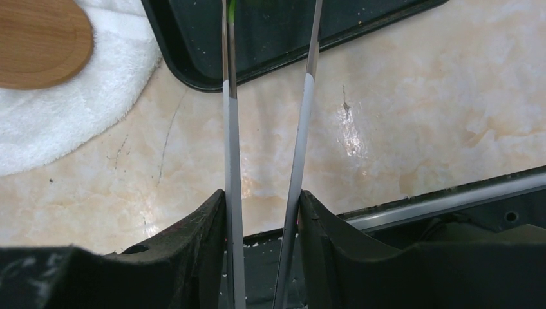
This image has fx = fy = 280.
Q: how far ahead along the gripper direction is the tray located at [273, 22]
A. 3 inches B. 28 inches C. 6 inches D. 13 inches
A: C
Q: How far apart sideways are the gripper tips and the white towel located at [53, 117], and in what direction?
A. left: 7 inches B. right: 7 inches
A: A
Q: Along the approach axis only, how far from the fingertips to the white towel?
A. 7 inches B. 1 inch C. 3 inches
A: C
